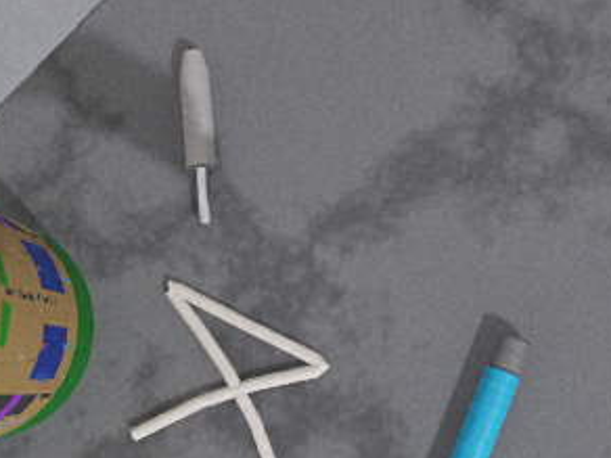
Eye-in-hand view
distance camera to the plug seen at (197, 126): 302 mm
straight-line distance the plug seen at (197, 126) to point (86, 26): 55 mm
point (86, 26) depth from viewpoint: 322 mm
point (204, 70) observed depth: 307 mm
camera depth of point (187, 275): 305 mm
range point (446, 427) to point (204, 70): 131 mm
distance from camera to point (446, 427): 289 mm
